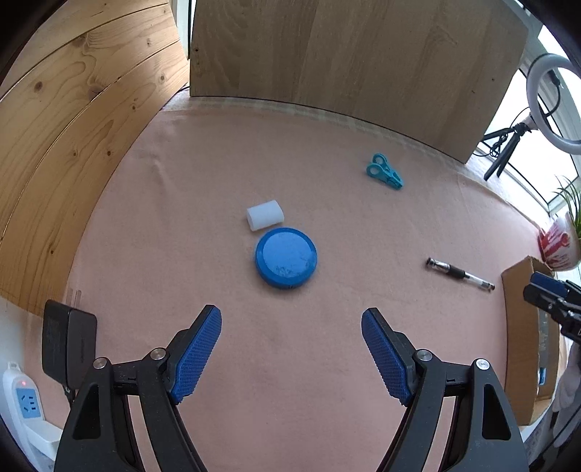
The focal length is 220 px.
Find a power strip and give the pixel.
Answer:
(25, 403)

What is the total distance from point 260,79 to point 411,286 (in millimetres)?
344

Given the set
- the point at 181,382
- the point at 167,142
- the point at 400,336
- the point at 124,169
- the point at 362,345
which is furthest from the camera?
the point at 167,142

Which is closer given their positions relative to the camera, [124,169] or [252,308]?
[252,308]

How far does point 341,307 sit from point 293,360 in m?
0.059

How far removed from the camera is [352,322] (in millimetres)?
175

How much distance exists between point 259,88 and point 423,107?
275 millimetres

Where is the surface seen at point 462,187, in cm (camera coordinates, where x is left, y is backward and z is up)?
(-30.1, -30.1, 10.7)

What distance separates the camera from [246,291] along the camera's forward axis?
0.171 m

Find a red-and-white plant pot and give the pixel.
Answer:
(559, 245)

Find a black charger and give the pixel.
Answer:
(67,343)

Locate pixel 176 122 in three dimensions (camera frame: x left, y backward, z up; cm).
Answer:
(15.9, -24.2, 17.3)

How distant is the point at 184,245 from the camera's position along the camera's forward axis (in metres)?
0.176

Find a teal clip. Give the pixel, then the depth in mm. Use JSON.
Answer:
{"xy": [384, 177], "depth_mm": 247}

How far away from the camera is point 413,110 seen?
11.23 inches

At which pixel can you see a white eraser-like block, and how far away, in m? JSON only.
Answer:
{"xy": [265, 214], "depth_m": 0.189}

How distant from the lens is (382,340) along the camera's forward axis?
0.084 meters

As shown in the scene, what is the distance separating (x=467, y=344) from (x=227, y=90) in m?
0.481

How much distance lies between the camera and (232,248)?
183 millimetres

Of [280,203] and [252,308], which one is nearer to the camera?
[252,308]

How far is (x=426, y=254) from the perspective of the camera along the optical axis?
220 millimetres

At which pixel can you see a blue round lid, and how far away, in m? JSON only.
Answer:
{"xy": [286, 258], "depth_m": 0.175}

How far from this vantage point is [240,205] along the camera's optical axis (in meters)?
0.203
